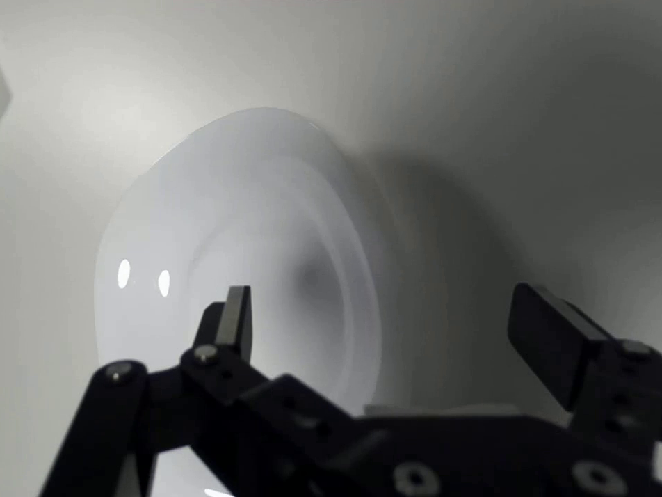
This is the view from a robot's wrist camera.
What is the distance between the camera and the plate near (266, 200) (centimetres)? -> 28.8 cm
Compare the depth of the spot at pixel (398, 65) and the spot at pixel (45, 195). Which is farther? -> the spot at pixel (45, 195)
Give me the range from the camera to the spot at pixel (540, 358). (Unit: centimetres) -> 15.3 cm
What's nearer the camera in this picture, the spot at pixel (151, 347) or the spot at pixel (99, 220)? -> the spot at pixel (151, 347)
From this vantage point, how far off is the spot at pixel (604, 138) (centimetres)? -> 21.2 cm
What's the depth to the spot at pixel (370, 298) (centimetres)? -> 25.4 cm
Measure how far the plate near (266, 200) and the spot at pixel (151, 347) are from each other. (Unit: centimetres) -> 11.7 cm
